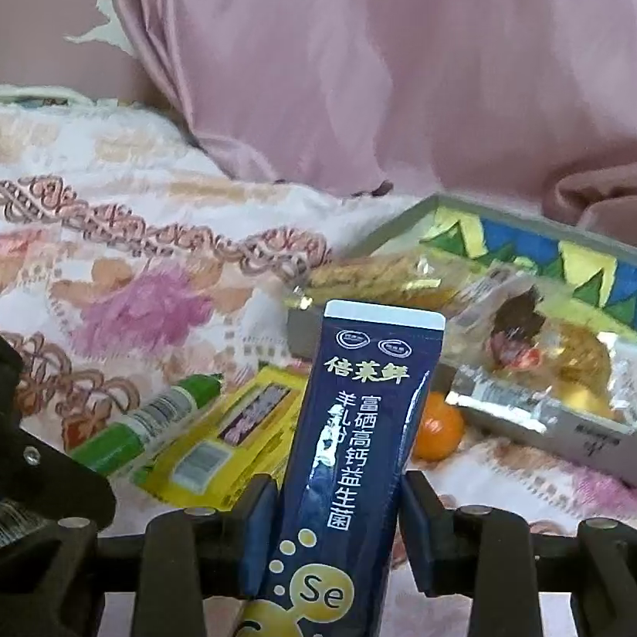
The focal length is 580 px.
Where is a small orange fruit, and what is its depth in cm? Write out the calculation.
Pixel: (440, 431)
Edges: (432, 461), (448, 404)
Apparent span = sqrt((448 - 432)**2 + (461 - 404)**2) = 59 px
Physical span ~ 2.9 cm
Distance from the camera = focal length * physical span / apparent span = 580 * 2.9 / 59 = 28.5 cm
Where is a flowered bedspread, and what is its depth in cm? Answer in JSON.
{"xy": [131, 271], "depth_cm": 35.4}
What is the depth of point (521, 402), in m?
0.264
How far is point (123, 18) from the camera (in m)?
0.556
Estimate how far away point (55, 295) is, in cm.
32.2
